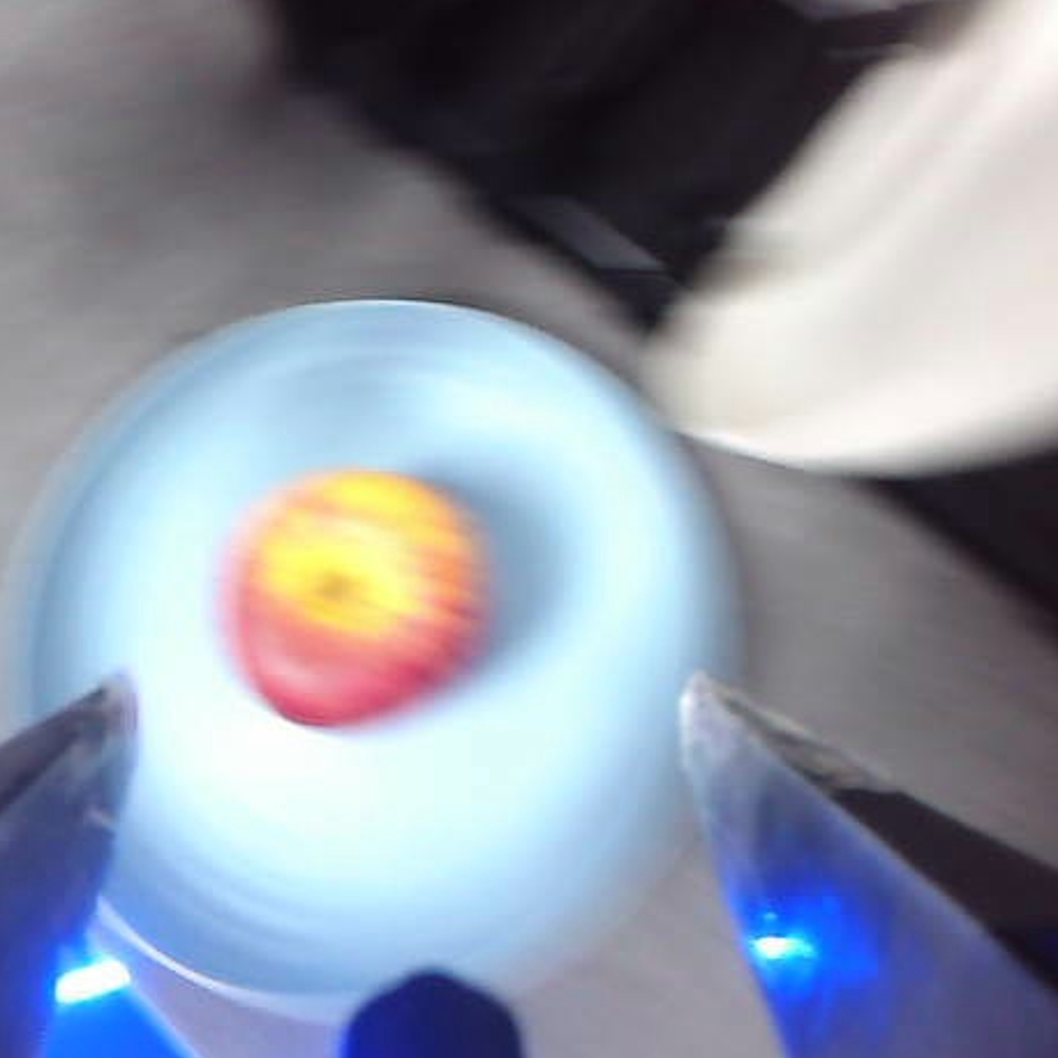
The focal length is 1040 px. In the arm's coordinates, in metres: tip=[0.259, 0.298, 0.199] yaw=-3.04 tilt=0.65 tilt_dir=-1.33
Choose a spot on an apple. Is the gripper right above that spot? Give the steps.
Apple: pixel (354, 590)
Where the gripper would land: (479, 777)
Error right in the image ≈ -0.028 m
Error up in the image ≈ 0.042 m
Image right, in the arm's axes = (cos(yaw), sin(yaw)) = (cos(-3.04), sin(-3.04)) = (-0.995, -0.101)
Image up, in the arm's axes = (-sin(yaw), cos(yaw)) = (0.101, -0.995)
Move = error right × image right + error up × image up = -0.028 × (-0.995, -0.101) + 0.042 × (0.101, -0.995) = (0.032, -0.039) m
New position = tip + move = (0.259, 0.298) + (0.032, -0.039) = (0.291, 0.259) m
Distance to move = √(0.032² + (-0.039)²) = 0.050 m
Lined up (within 0.02 m)? 0.050 ≥ 0.02, so no
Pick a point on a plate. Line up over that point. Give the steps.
Plate: pixel (583, 719)
Where the gripper would land: (479, 777)
Error right in the image ≈ 0.030 m
Error up in the image ≈ 0.016 m
Image right, in the arm's axes = (cos(yaw), sin(yaw)) = (cos(-3.04), sin(-3.04)) = (-0.995, -0.101)
Image up, in the arm's axes = (-sin(yaw), cos(yaw)) = (0.101, -0.995)
Move = error right × image right + error up × image up = 0.030 × (-0.995, -0.101) + 0.016 × (0.101, -0.995) = (-0.028, -0.019) m
New position = tip + move = (0.259, 0.298) + (-0.028, -0.019) = (0.231, 0.279) m
Distance to move = √((-0.028)² + (-0.019)²) = 0.034 m
Lined up to begin with (within 0.02 m)? 0.034 ≥ 0.02, so no
